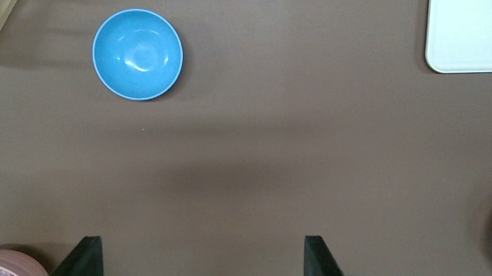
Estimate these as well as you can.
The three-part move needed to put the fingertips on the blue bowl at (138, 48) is 130 millimeters to the left, 133 millimeters up and 390 millimeters forward.
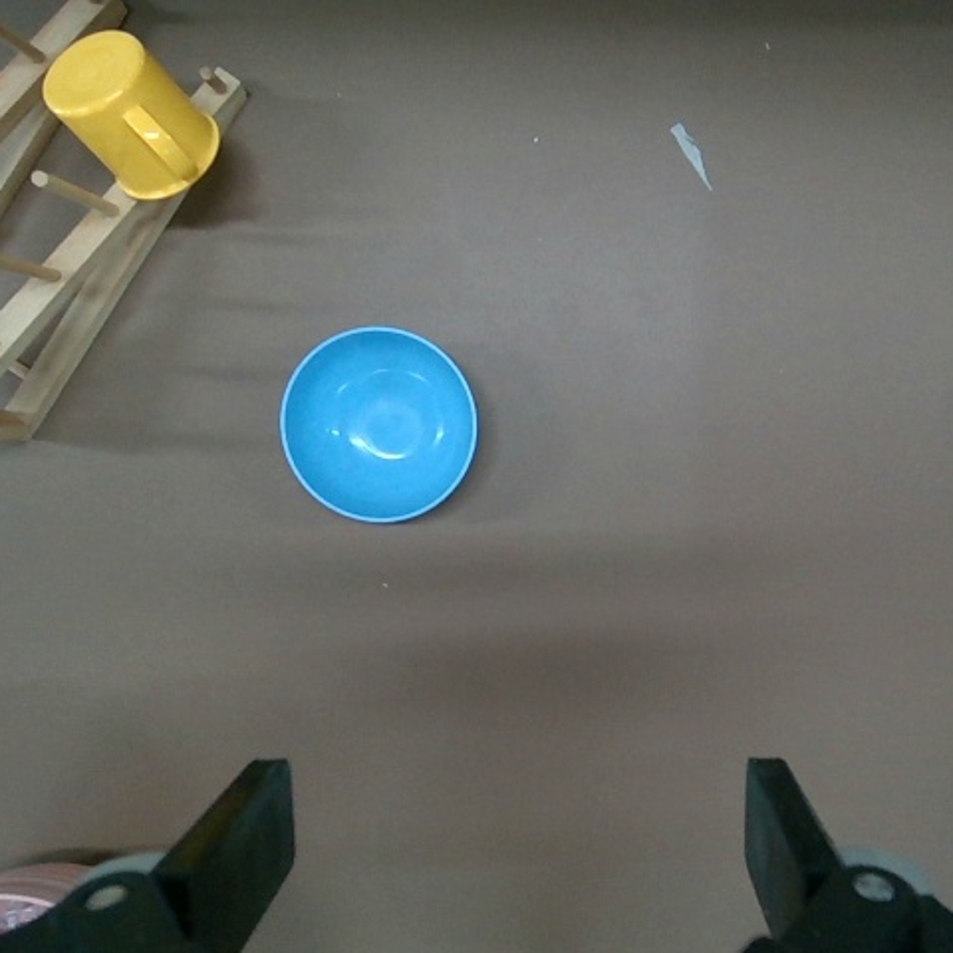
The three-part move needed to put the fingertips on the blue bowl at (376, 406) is 132 millimeters to the left, 85 millimeters up and 406 millimeters forward.
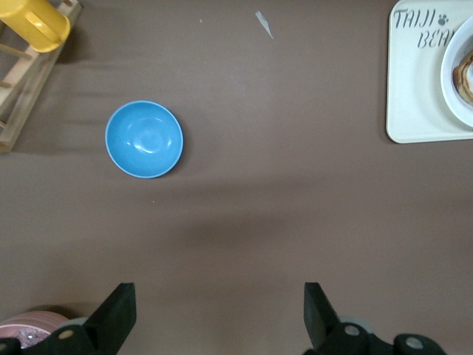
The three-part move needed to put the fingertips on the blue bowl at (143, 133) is 167 millimeters to the left, 117 millimeters up and 379 millimeters forward.
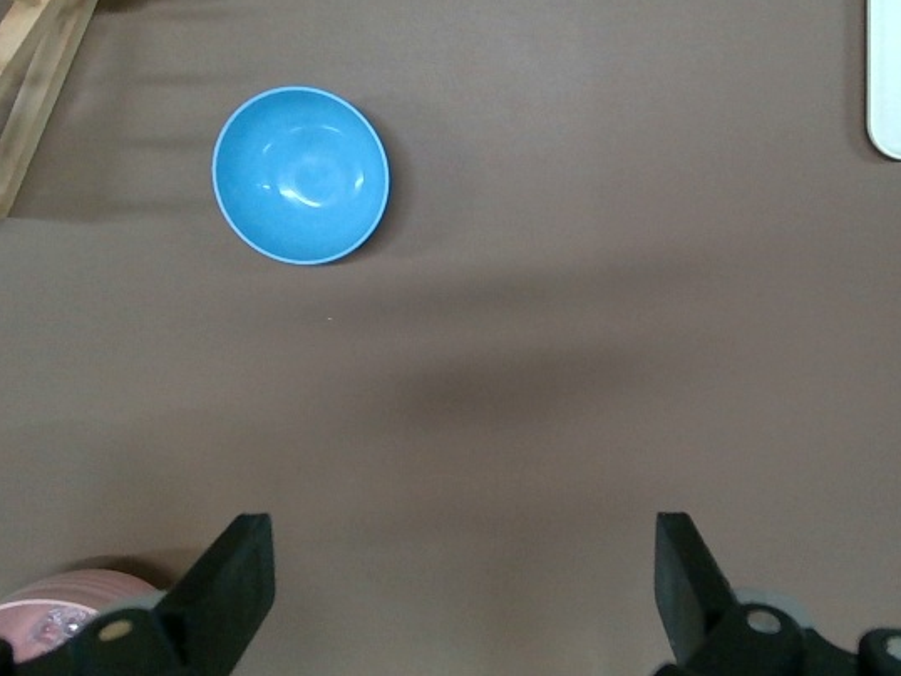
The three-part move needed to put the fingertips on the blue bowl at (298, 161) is 160 millimeters to the left, 128 millimeters up and 374 millimeters forward.
